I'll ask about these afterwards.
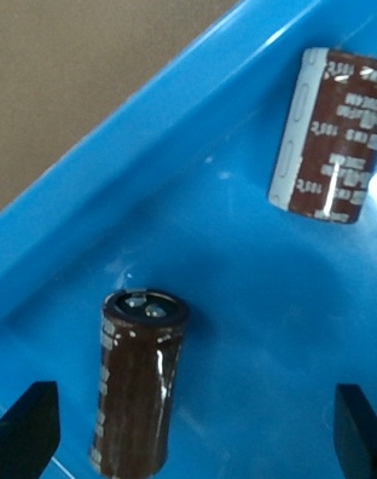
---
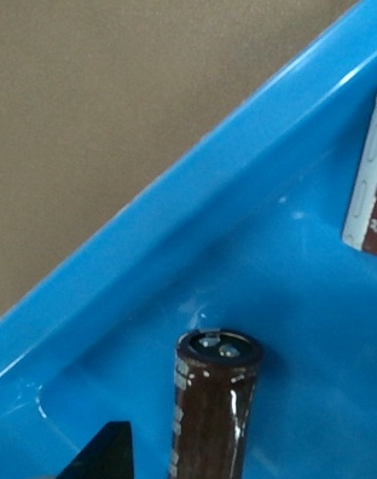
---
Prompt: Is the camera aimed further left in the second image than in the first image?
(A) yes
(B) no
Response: A

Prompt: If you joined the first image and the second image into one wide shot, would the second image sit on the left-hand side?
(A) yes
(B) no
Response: A

